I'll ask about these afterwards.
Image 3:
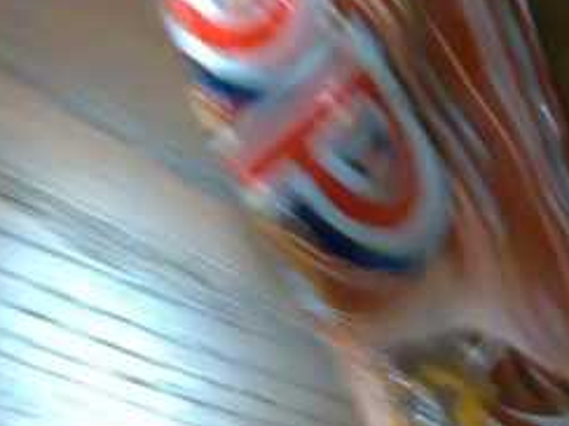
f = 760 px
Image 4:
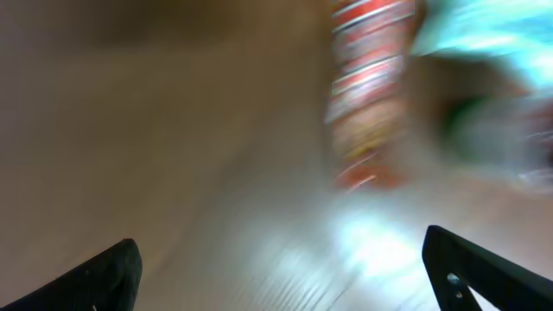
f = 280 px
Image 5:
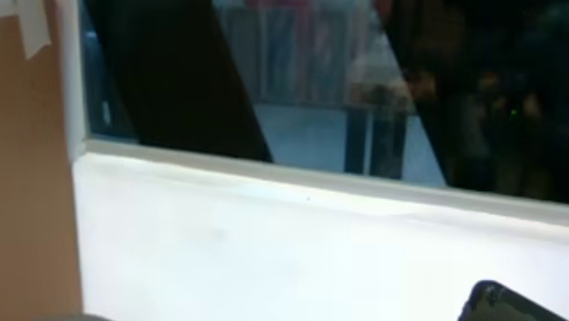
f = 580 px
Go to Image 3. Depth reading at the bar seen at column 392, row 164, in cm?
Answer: ~10.6 centimetres
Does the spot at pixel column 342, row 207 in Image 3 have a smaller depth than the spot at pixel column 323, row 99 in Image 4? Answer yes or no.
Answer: Yes
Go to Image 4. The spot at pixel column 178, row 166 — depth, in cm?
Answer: ~24.4 centimetres
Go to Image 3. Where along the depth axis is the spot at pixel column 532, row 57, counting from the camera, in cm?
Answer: ~11.7 centimetres
